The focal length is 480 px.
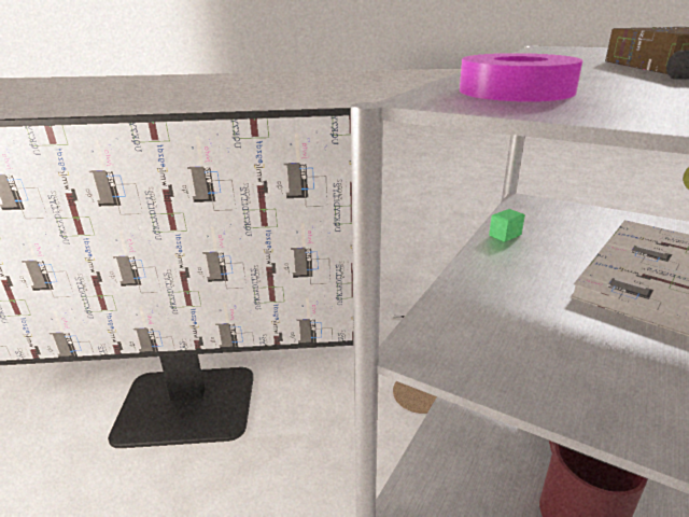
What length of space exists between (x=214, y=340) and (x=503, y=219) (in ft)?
1.594

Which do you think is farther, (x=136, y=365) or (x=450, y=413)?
(x=136, y=365)

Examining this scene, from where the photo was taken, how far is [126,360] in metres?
0.947

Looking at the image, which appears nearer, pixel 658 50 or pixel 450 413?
pixel 658 50

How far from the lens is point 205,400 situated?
0.834 meters

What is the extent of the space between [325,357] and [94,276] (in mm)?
442

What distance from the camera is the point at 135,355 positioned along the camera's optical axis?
77.3 centimetres

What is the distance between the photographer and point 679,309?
1.266ft

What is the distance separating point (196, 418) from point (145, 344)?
151mm

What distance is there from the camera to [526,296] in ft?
1.419

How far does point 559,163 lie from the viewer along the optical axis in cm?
200.6

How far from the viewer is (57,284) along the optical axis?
0.702 m

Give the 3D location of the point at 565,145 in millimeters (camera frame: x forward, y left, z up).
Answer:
(2233, -1029, 523)

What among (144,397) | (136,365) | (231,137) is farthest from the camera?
(136,365)

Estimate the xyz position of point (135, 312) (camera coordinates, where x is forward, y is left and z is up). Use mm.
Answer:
(734, 320, -83)

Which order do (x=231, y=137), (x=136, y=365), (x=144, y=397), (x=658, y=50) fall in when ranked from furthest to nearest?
(x=136, y=365)
(x=144, y=397)
(x=231, y=137)
(x=658, y=50)

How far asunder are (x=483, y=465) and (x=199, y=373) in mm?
515

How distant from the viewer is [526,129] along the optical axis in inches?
9.14

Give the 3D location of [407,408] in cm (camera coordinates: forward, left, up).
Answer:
(81.7, -10.7, -25.5)

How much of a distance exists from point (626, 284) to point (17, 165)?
710mm

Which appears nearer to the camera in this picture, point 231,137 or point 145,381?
point 231,137

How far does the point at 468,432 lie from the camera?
532 mm

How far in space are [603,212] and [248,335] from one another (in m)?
0.537
